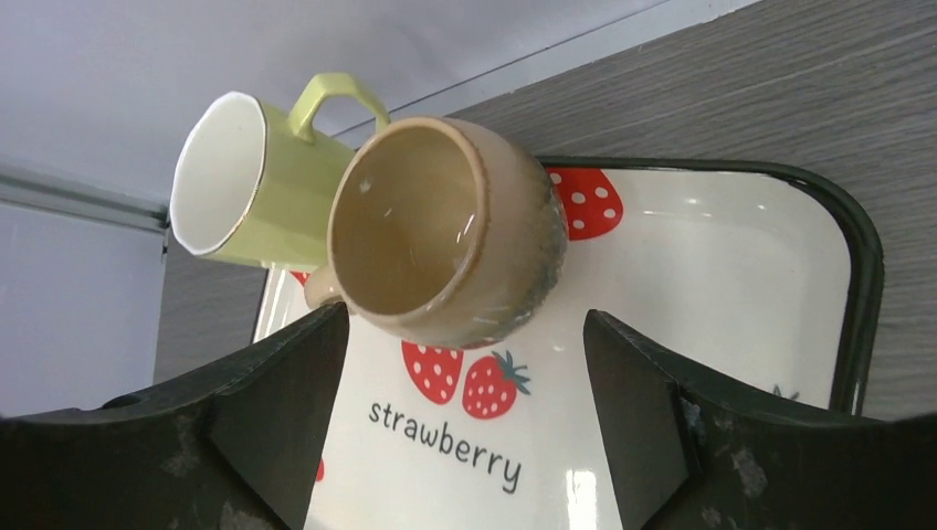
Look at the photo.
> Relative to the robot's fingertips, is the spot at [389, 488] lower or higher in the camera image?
Lower
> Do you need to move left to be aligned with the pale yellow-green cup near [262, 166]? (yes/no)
Yes
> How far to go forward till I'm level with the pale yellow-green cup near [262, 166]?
3.4 inches
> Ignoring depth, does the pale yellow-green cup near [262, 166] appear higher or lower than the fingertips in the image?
Higher
